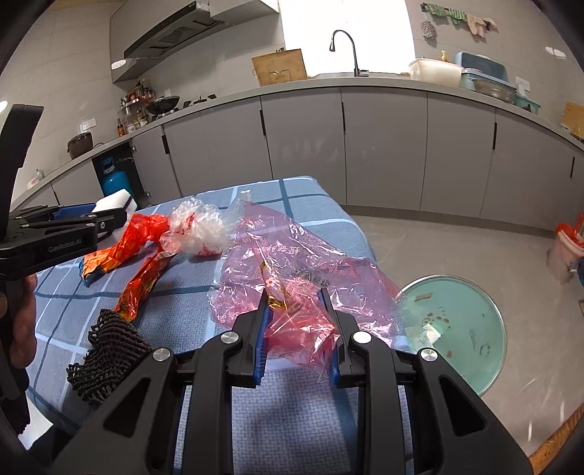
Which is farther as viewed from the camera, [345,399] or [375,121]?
[375,121]

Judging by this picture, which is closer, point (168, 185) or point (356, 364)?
point (356, 364)

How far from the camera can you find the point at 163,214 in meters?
0.443

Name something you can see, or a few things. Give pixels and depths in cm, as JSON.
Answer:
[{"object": "floor", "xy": [456, 249], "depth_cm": 93.7}, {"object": "curved black tap", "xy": [356, 69], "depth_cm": 110.3}, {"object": "long curved grey countertop", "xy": [383, 84], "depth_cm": 79.8}]

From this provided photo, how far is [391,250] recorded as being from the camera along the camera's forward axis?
1.015 meters

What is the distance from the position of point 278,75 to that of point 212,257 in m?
1.498

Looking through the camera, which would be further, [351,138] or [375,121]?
[351,138]

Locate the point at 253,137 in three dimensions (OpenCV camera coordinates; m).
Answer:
(-0.222, -0.584, 1.183)

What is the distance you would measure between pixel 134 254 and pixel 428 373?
1.349 ft

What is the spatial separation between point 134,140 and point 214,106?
0.926m

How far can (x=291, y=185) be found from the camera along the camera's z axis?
476 mm

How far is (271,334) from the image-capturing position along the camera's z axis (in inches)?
3.75

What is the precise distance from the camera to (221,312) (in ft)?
0.457

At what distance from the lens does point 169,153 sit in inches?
55.60

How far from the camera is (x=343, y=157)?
1099mm

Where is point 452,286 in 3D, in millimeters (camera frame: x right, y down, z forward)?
(272, 79, 310)

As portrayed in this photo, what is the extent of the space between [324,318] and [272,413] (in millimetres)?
104

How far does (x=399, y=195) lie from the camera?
1.119 meters
